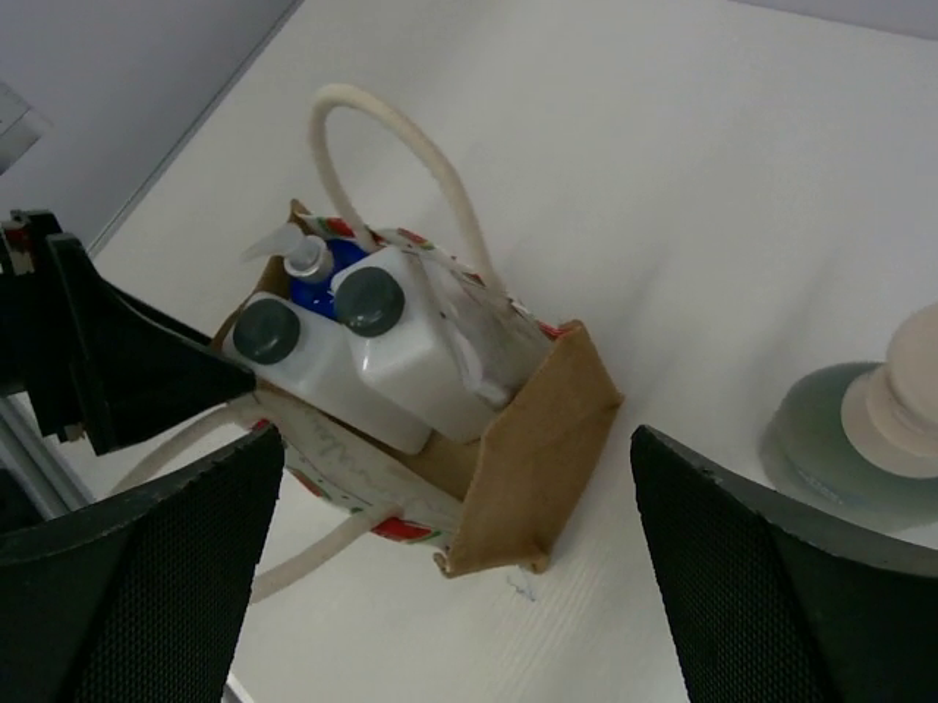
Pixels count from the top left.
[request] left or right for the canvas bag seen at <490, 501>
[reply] right
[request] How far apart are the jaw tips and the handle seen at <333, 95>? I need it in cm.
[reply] 17.2
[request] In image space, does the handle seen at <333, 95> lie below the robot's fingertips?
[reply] no
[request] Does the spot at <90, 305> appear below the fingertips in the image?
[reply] no
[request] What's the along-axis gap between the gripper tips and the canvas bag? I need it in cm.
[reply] 4.7
